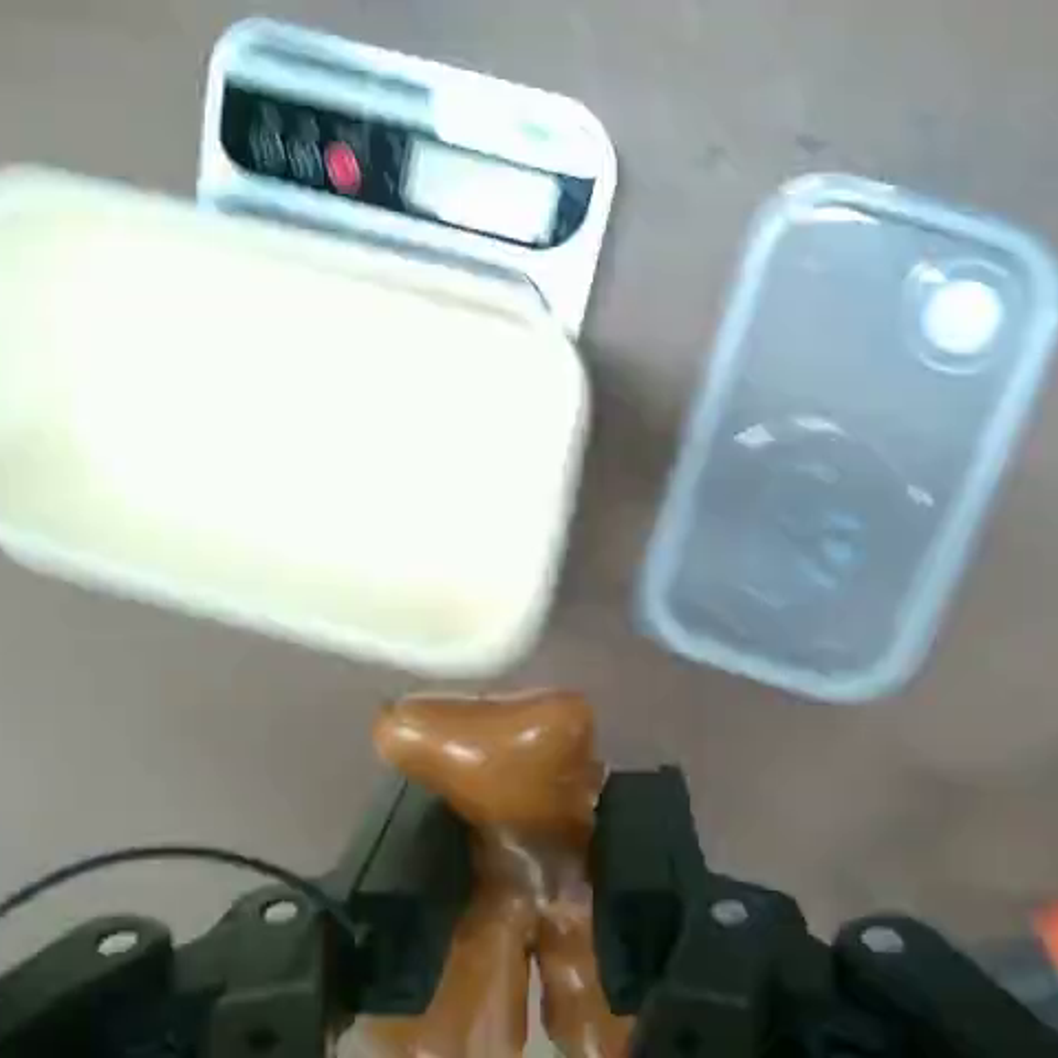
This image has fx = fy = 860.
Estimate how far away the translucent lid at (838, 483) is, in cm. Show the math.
True size: about 19.3 cm
Opposite edges: (774, 682), (932, 200)
Size in pixels = sqrt((932 - 774)^2 + (682 - 200)^2) = 507 px
Depth = focal length * true size / size in pixels = 860 * 19.3 / 507 = 32.7 cm
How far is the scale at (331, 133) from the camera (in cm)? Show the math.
True size: about 15.1 cm
Opposite edges: (208, 88), (604, 229)
Size in pixels = sqrt((604 - 208)^2 + (229 - 88)^2) = 420 px
Depth = focal length * true size / size in pixels = 860 * 15.1 / 420 = 30.9 cm
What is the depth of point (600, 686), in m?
0.370
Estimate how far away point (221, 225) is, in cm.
25.5
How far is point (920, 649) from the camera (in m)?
0.346
